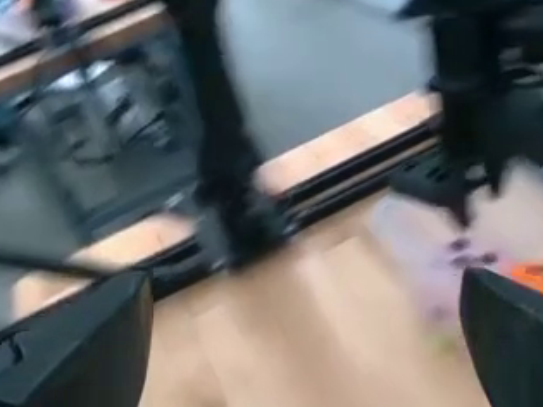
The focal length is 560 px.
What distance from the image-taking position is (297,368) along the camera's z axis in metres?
0.60

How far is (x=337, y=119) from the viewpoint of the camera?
257.7cm

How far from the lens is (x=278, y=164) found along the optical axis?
2.953 ft

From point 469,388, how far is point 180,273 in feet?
1.24

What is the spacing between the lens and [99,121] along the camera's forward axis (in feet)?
9.04

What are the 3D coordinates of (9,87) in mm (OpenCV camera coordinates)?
(-803, -357, 1691)

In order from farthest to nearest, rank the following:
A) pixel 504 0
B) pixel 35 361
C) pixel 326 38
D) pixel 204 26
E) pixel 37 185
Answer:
pixel 326 38
pixel 37 185
pixel 204 26
pixel 504 0
pixel 35 361

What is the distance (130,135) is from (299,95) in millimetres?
863

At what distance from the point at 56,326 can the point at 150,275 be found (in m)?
0.67

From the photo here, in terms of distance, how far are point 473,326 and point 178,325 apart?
0.63 meters

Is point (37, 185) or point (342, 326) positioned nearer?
point (342, 326)

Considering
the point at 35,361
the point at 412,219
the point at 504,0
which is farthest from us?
the point at 412,219

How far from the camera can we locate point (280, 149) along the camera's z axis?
2.47 m

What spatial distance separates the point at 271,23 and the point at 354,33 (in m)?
0.69

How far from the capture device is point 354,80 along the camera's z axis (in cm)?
282.1

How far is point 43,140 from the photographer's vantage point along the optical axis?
192.2cm

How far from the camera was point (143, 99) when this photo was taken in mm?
2719

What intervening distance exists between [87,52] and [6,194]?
1366mm

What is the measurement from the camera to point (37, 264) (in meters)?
0.65

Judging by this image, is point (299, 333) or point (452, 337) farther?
point (299, 333)

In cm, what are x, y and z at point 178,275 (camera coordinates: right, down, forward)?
(-12.3, 9.4, 73.6)

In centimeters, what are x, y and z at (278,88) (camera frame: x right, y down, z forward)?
(3.5, -60.4, 294.6)

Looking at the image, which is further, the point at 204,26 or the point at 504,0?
the point at 204,26
